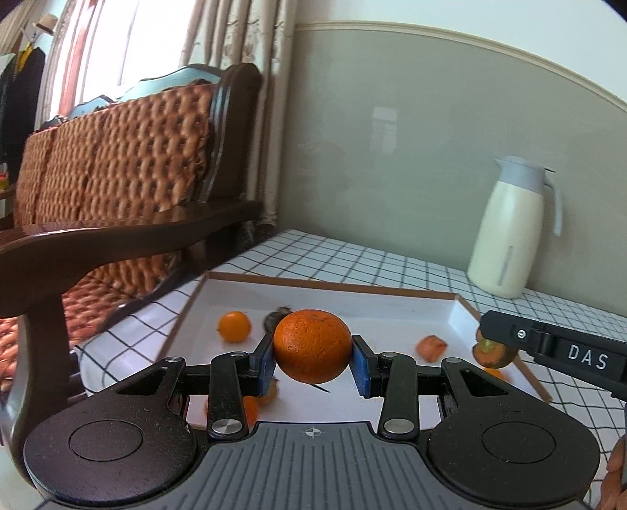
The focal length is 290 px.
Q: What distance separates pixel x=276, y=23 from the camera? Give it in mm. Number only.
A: 541
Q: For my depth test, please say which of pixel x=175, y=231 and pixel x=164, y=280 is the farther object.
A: pixel x=164, y=280
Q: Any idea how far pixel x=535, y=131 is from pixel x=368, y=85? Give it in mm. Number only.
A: 412
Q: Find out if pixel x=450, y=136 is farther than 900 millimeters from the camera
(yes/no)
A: no
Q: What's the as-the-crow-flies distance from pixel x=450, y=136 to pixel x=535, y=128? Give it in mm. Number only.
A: 221
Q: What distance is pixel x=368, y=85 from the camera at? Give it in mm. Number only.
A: 579
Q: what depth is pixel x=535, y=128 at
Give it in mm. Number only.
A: 469
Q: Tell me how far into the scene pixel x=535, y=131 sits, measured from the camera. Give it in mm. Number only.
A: 471
